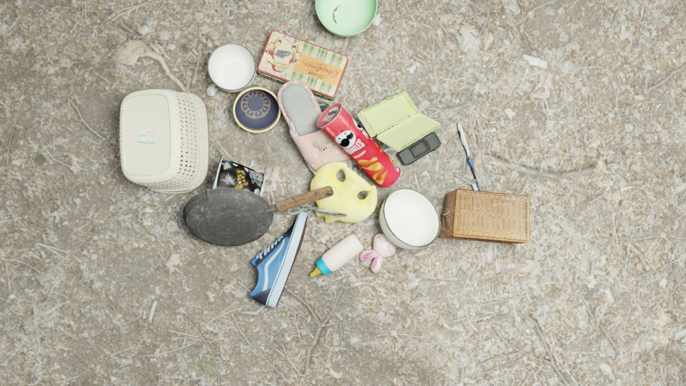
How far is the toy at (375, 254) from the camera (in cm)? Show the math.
Opposite edges: (384, 234), (361, 261)
Real span parallel to the image plane ≈ 8.6 cm
Span in the image = √((384 − 361)² + (261 − 234)²) = 35 px
Focal length ≈ 490 px
Depth = focal length × real span / span in the image = 490 × 8.6 / 35 = 120.4 cm
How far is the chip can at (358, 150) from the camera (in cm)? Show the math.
Opposite edges: (323, 110), (395, 182)
Real span parallel to the image plane ≈ 23.6 cm
Span in the image = √((395 − 323)² + (182 − 110)²) = 102 px
Depth = focal length × real span / span in the image = 490 × 23.6 / 102 = 113.4 cm
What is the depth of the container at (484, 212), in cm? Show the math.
Opposite edges: (441, 212), (529, 220)
Real span parallel to the image plane ≈ 21.3 cm
Span in the image = √((529 − 441)² + (220 − 212)²) = 88 px
Depth = focal length × real span / span in the image = 490 × 21.3 / 88 = 118.6 cm
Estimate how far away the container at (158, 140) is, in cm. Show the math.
Opposite edges: (163, 89), (163, 192)
Real span parallel to the image plane ≈ 23.9 cm
Span in the image = 192 − 89 = 103 px
Depth = focal length × real span / span in the image = 490 × 23.9 / 103 = 113.7 cm
